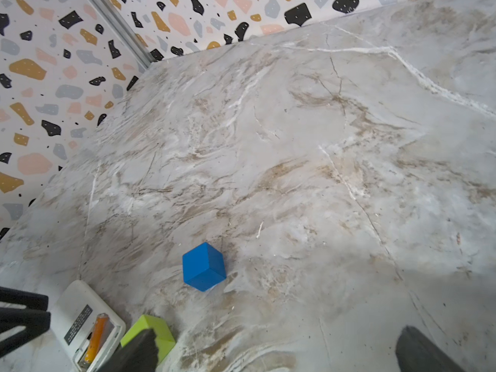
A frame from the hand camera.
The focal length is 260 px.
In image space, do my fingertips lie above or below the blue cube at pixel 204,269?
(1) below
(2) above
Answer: 1
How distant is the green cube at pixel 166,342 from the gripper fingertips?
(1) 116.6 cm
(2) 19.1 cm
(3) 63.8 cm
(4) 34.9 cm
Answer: 2
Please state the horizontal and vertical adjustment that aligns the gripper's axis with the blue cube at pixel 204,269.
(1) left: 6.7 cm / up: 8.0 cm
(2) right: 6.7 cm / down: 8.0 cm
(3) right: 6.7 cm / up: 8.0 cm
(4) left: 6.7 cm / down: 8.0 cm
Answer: 4
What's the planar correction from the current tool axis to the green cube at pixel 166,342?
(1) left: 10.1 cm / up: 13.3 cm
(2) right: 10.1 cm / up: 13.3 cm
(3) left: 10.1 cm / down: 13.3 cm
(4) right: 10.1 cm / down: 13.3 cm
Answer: 3
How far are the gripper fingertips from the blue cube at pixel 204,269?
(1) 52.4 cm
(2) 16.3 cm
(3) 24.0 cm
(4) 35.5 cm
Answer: 2
